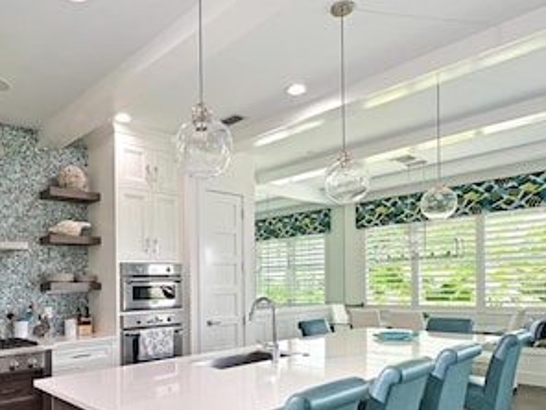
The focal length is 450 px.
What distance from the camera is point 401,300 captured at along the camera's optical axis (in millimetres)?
7534

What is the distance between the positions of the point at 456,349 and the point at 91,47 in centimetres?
290

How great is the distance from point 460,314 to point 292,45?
5167 mm

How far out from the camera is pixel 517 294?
6.48 m

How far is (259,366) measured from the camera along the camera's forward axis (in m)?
2.42

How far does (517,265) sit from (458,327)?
7.93 feet

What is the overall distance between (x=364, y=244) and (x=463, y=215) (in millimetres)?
1625

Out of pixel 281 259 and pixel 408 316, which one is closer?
pixel 408 316

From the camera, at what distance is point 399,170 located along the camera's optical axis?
7190 mm

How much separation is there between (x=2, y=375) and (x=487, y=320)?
6.15 meters

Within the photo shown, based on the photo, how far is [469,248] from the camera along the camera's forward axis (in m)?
6.95

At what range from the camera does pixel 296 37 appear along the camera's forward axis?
3.14 metres

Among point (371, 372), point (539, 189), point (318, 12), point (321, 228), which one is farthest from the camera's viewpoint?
point (321, 228)

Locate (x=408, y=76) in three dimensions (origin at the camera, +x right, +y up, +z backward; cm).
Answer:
(93, 88, -367)

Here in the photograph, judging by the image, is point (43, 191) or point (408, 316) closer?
point (43, 191)

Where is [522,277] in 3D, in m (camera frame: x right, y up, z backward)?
(3.23, -1.04, -6.49)

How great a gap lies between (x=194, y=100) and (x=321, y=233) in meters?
5.18

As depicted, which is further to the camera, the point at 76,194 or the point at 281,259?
the point at 281,259

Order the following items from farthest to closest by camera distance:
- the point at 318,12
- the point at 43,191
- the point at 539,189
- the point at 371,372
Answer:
the point at 539,189 > the point at 43,191 > the point at 318,12 > the point at 371,372

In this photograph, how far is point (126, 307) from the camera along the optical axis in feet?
13.2

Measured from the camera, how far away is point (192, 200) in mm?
4666

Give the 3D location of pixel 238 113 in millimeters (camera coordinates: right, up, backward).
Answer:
(-359, 807, -4383)

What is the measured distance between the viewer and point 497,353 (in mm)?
2997
